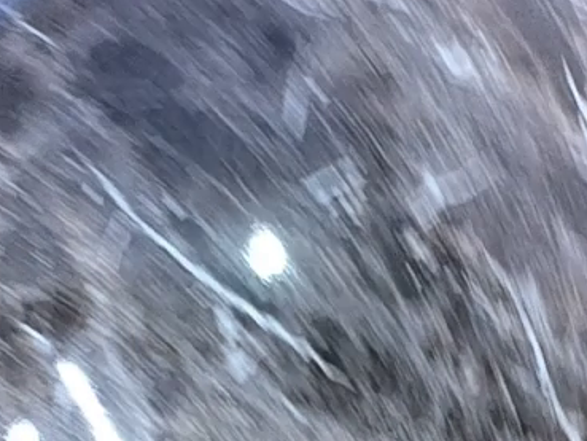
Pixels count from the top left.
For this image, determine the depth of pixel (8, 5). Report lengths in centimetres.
About 52.1 cm.

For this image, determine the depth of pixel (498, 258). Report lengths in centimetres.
About 33.2 cm.

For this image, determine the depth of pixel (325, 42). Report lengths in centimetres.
About 42.4 cm.

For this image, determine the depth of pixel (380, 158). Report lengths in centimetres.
About 37.2 cm.

